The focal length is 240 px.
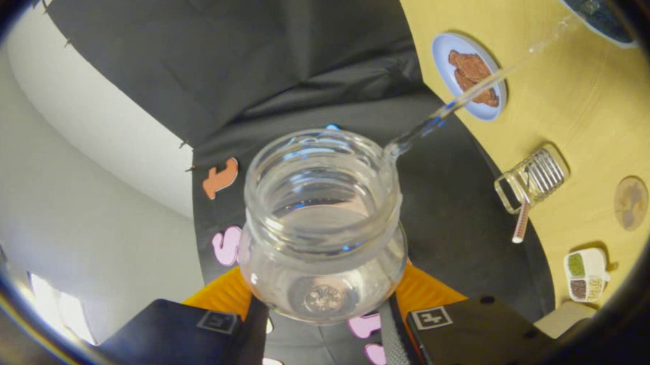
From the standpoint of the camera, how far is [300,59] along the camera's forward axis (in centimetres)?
113.0

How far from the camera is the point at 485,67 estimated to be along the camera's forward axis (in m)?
0.268

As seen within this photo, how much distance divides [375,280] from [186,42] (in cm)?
174.0

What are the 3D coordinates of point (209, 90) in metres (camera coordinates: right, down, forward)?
(-0.828, -0.728, 1.414)

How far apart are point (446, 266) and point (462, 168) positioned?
326 mm

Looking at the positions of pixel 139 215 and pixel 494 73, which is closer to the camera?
pixel 494 73

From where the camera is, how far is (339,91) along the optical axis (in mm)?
1003

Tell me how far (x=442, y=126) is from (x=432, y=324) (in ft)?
2.440

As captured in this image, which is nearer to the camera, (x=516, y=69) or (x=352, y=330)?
(x=516, y=69)

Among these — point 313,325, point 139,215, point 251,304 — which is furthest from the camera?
point 139,215

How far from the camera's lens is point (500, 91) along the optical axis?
0.869 feet

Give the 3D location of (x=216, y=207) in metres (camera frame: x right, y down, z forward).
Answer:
(-0.626, 0.175, 1.265)

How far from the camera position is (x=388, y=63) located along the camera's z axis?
2.781 feet

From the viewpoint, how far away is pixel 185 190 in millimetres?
2715

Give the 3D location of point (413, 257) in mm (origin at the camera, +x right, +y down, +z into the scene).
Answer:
(251, 253, 618)

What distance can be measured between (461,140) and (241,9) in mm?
1311

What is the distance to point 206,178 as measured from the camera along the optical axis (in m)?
1.493

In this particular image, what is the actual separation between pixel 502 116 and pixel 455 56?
0.521 ft

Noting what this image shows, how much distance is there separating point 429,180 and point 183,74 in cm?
173.2

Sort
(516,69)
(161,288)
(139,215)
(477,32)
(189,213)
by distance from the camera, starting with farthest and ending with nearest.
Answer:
(189,213), (139,215), (161,288), (477,32), (516,69)

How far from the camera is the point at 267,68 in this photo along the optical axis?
1220mm

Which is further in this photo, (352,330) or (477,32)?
(352,330)

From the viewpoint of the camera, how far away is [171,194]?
2.860 metres
